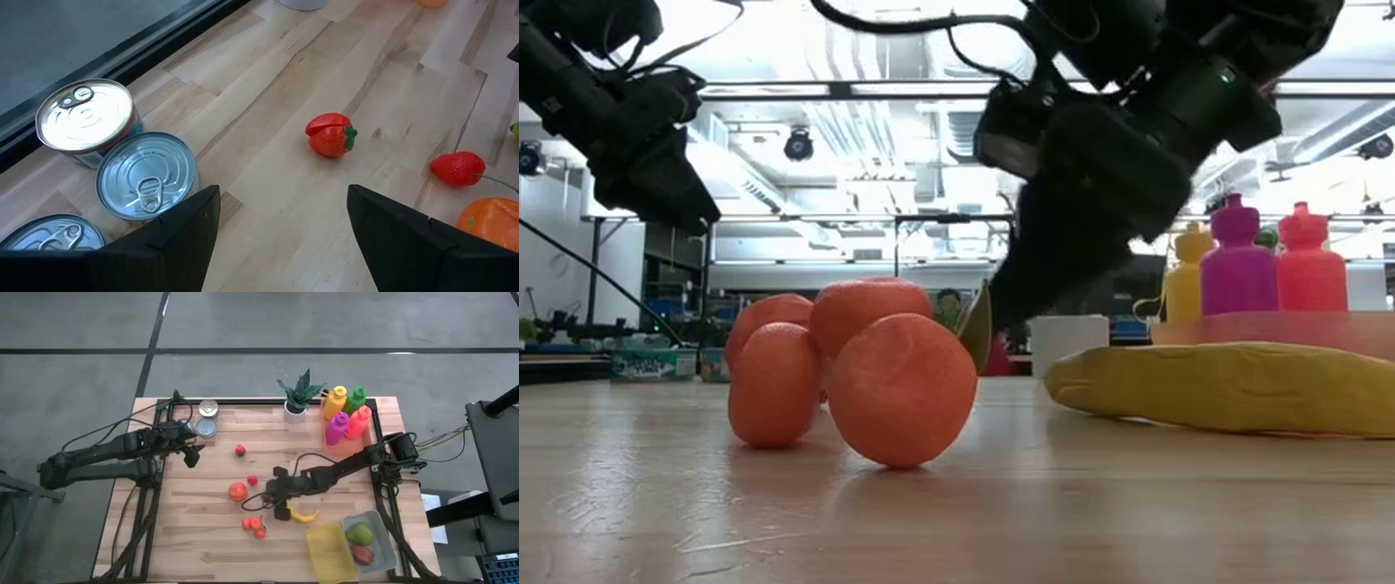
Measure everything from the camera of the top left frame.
- 3D distance between the silver tin cans near (145, 172) and pixel (218, 235): 3.4 in.
- the silver tin cans near (145, 172) depth from viewpoint: 9.1 in.
- depth at pixel (269, 110): 12.4 in.
- pixel (38, 62) depth (from camera): 13.0 in.
- pixel (218, 235) depth: 9.4 in.
- measured distance pixel (279, 271) to pixel (38, 62): 15.1 in.
- pixel (279, 271) distance to camera: 8.9 in.
